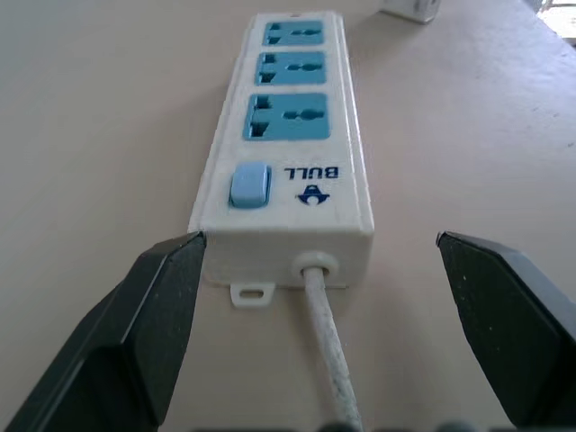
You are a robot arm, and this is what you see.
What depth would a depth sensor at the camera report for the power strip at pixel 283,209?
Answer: That's 11.2 centimetres.
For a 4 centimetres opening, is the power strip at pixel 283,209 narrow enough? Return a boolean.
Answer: false
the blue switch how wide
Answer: Roughly 1.2 centimetres.
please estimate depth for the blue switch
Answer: Around 11.6 centimetres.
